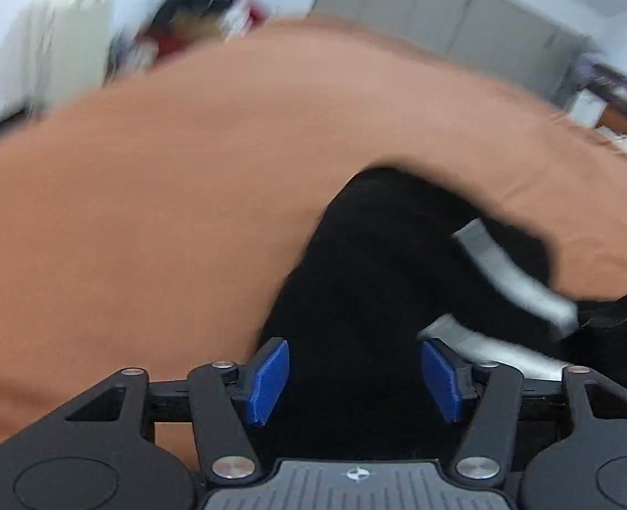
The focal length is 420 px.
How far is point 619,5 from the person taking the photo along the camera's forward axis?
229.2 centimetres

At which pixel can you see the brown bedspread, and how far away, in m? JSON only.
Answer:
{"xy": [143, 233], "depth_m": 0.276}

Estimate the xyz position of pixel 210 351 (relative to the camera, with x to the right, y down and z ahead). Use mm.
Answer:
(-58, 53, 224)

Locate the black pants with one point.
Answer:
(399, 266)

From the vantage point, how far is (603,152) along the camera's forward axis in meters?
1.064

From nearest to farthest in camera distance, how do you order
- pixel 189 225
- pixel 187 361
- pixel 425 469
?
pixel 425 469 < pixel 187 361 < pixel 189 225

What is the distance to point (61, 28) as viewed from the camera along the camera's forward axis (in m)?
1.129

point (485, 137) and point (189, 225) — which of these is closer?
point (189, 225)

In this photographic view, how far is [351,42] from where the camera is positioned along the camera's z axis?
1.011 meters

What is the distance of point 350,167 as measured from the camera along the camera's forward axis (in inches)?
17.56

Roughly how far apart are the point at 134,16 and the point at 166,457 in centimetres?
242.4

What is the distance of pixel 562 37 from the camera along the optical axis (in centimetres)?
279.8

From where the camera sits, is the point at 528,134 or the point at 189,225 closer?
the point at 189,225

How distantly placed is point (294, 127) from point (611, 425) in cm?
46.9

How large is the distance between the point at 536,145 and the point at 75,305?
0.887 metres

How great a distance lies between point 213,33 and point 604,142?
6.677 ft

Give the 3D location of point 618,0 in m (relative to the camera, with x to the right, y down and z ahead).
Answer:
(2.425, -2.084, 2.225)

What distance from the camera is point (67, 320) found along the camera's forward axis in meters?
0.205

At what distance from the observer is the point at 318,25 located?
1.092m
